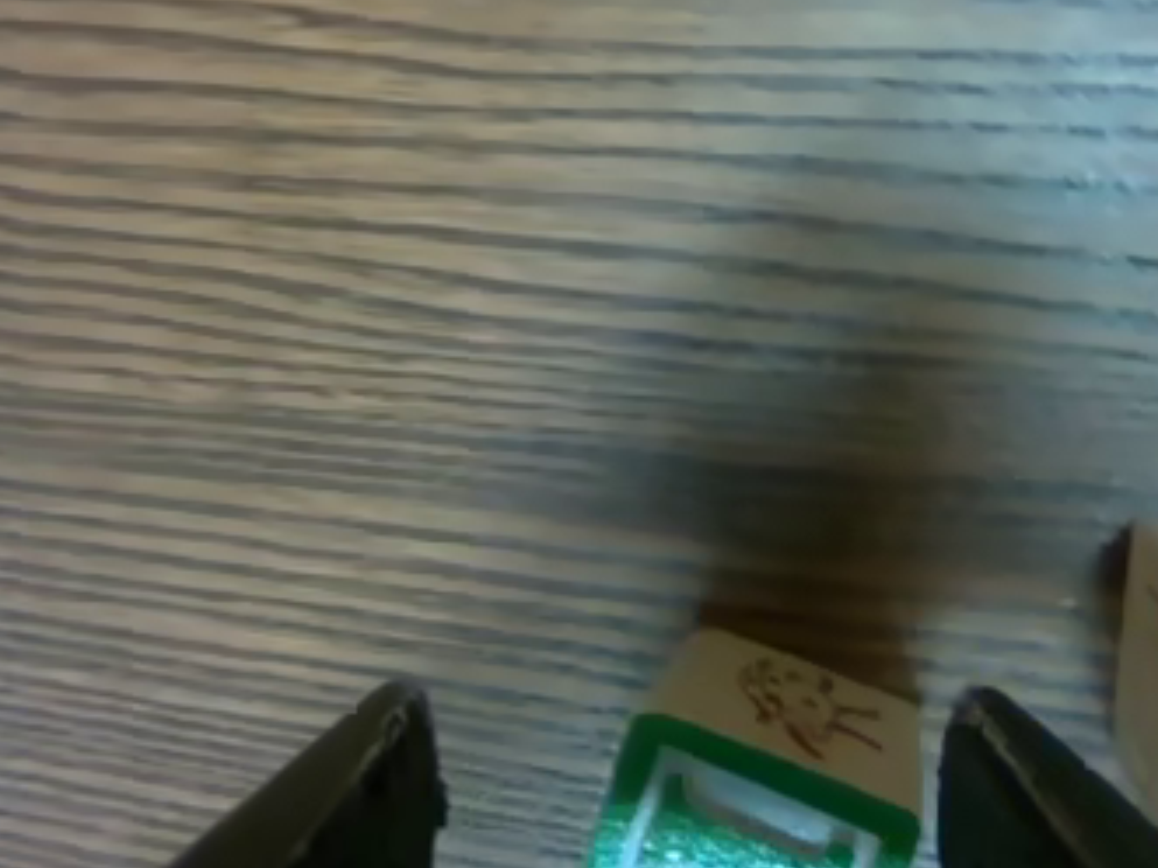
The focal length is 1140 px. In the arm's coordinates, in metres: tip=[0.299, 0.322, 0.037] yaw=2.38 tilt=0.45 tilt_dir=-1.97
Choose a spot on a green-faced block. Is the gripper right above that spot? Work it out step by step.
Green-faced block: pixel (746, 845)
Where the gripper would land: (707, 691)
Error right in the picture: about 0.005 m
Error up in the picture: about -0.012 m
Picture right, in the arm's axes = (cos(yaw), sin(yaw)) = (cos(2.38), sin(2.38)) = (-0.724, 0.690)
Picture up, in the arm's axes = (-sin(yaw), cos(yaw)) = (-0.690, -0.724)
Move = error right * picture right + error up * picture up = 0.005 * (-0.724, 0.690) + (-0.012) * (-0.690, -0.724) = (0.005, 0.012) m
Target = tip + move = (0.299, 0.322) + (0.005, 0.012) = (0.304, 0.334) m
Length of the move = sqrt(0.005^2 + 0.012^2) = 0.013 m
Lined up (within 0.02 m)? 0.013 < 0.02, so yes
